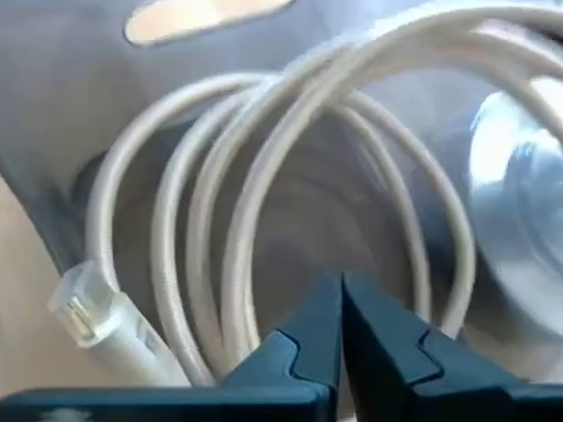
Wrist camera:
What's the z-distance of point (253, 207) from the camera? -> The depth is 11.9 centimeters.
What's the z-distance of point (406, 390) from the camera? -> The depth is 6.2 centimeters.
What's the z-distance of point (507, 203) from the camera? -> The depth is 18.0 centimeters.
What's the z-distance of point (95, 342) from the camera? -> The depth is 8.7 centimeters.
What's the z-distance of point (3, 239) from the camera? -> The depth is 15.2 centimeters.
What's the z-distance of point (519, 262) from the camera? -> The depth is 17.6 centimeters.
